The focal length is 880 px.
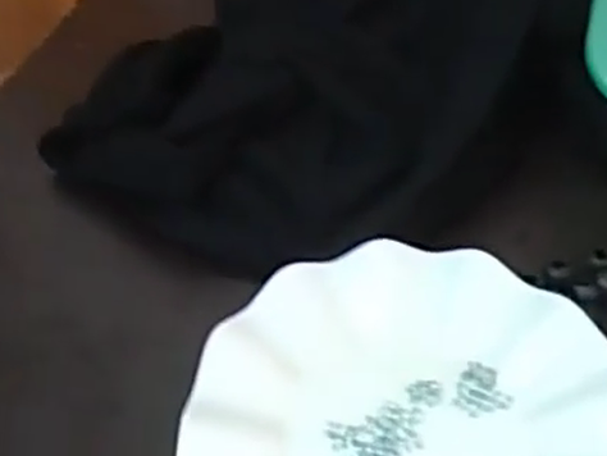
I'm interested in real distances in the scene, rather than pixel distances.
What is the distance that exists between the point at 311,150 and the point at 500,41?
11.9 centimetres

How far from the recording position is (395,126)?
17.78 inches

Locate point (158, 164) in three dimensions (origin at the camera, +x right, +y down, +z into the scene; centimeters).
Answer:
(-7.9, -3.4, 47.6)

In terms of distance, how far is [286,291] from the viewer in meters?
0.42

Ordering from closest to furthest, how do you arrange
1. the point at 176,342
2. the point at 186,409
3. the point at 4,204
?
1. the point at 186,409
2. the point at 176,342
3. the point at 4,204

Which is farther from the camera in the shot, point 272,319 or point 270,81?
point 270,81

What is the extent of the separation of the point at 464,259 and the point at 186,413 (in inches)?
5.99

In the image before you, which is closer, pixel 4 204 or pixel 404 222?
pixel 404 222

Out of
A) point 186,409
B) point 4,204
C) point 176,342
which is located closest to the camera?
point 186,409

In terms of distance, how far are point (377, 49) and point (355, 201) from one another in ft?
0.28

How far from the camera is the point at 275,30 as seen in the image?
18.43 inches

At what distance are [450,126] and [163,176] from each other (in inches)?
6.09

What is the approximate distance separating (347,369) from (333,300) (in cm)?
3.5

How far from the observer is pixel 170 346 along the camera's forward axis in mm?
430

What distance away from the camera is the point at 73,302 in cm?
46.0

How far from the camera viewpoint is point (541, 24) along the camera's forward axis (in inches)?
18.50

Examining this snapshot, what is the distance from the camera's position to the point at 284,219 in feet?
1.44

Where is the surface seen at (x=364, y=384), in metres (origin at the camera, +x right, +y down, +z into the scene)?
(0.028, 0.072, 0.402)

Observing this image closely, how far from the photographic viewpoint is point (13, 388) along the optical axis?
16.69 inches

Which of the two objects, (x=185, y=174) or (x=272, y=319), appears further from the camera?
(x=185, y=174)

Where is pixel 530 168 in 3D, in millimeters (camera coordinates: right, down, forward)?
(120, -31, 461)

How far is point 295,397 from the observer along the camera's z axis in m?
0.40

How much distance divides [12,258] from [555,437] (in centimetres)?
29.7
